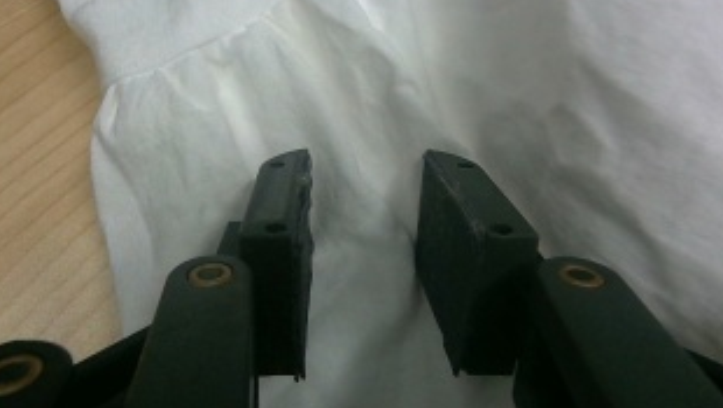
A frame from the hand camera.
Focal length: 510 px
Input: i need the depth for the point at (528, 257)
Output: 74 mm
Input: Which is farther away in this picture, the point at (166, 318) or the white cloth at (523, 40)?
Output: the white cloth at (523, 40)
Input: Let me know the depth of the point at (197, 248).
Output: 95 mm
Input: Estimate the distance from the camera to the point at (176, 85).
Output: 105 mm
